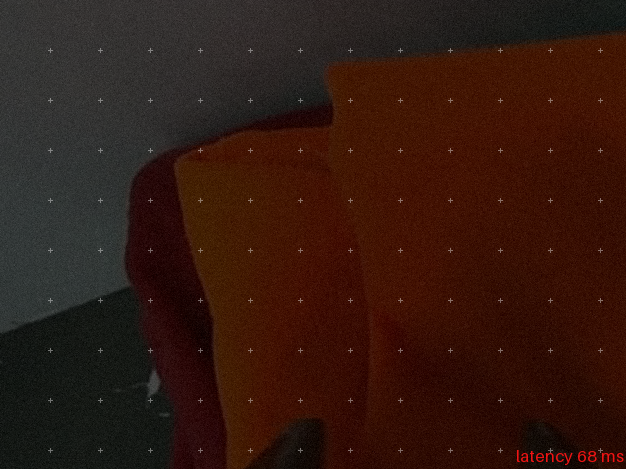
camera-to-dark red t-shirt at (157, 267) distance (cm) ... 18.9
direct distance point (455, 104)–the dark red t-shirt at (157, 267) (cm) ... 8.0
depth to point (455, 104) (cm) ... 13.7
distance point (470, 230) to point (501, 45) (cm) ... 8.7
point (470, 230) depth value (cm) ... 13.5
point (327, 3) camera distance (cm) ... 17.8
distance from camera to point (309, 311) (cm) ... 15.3
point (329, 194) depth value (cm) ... 15.6
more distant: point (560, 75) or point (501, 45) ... point (501, 45)
